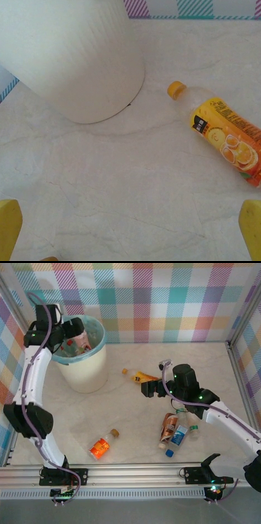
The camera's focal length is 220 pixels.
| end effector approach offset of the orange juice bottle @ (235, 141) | 17 cm |
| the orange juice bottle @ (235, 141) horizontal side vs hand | right |
